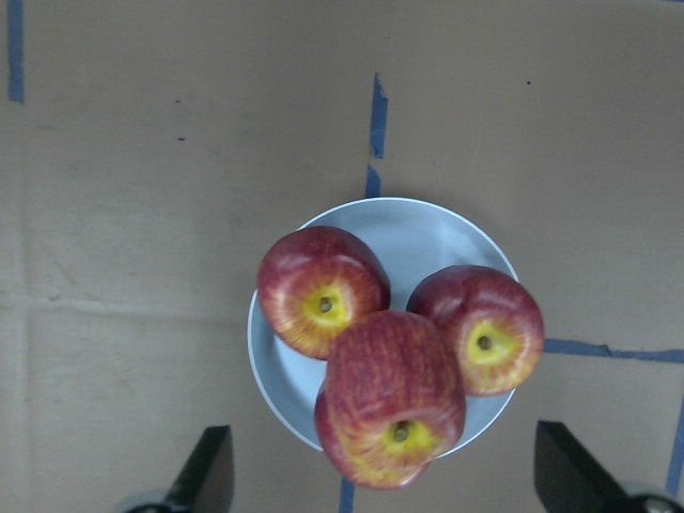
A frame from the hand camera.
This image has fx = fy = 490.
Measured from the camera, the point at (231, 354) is 34.4 centimetres away.
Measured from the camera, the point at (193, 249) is 33.3 centimetres away.
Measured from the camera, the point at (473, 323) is 26.8 centimetres away.
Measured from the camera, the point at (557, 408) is 35.0 centimetres away.
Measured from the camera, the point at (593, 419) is 35.1 centimetres away.
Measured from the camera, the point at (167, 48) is 31.4 centimetres away.
